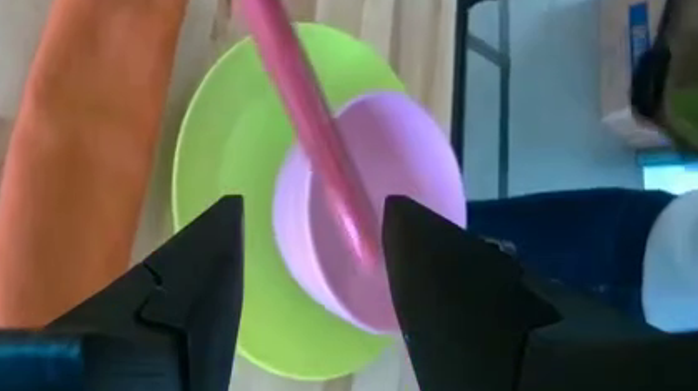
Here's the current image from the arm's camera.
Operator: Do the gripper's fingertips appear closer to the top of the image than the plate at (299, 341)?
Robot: yes
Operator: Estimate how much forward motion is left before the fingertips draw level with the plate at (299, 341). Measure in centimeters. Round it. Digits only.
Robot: 20
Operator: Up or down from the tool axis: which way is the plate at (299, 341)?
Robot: down
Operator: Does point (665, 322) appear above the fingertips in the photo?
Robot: no
